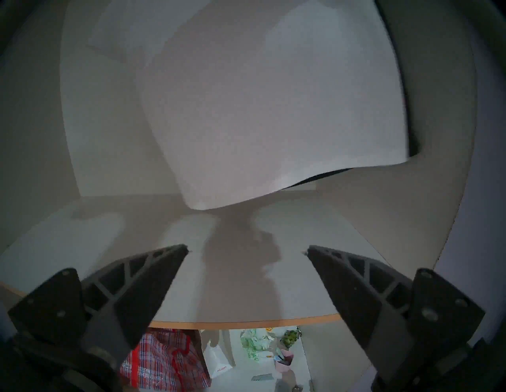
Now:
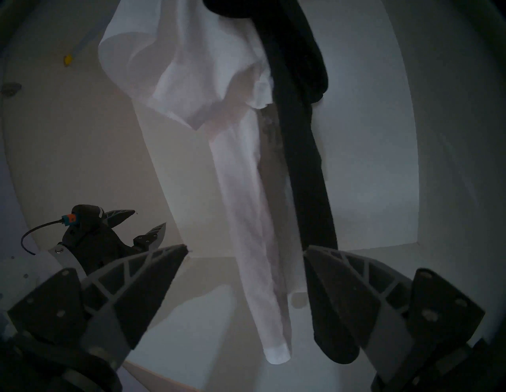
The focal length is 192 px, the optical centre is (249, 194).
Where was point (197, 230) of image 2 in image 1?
[89, 158]
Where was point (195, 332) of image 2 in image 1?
[66, 252]
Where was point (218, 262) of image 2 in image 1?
[110, 198]
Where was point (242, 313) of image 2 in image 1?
[124, 235]
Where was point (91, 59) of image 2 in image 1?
out of view
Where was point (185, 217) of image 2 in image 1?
[78, 141]
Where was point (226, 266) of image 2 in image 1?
[117, 201]
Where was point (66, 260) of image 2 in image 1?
out of view
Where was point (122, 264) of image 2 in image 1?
on the gripper
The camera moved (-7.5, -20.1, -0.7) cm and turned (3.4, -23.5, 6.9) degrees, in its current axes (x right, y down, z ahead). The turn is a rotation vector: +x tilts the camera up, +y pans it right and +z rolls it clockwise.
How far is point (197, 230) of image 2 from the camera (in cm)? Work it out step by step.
Same point in image 1: (89, 158)
Lens distortion: too large to triangulate
Estimated depth ≈ 88.0 cm
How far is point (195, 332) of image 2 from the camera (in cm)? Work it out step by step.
Same point in image 1: (66, 252)
Lens distortion: too large to triangulate
Estimated depth ≈ 53.2 cm
